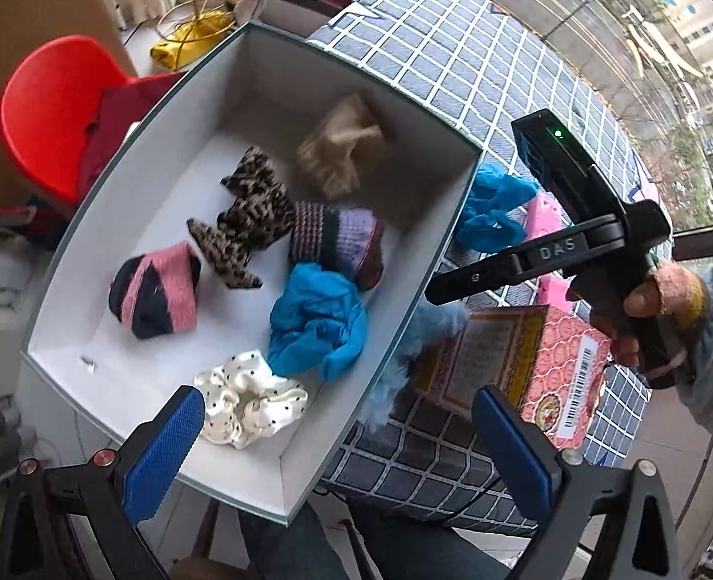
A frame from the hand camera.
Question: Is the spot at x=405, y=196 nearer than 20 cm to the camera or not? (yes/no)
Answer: no

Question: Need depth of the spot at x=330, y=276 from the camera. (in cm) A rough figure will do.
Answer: 20

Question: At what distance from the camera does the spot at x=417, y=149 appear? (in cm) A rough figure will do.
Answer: 24

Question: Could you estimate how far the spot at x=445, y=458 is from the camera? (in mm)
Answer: 275

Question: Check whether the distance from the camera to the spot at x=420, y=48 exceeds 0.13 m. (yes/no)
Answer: yes

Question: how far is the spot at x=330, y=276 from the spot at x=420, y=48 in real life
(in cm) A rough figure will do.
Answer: 33

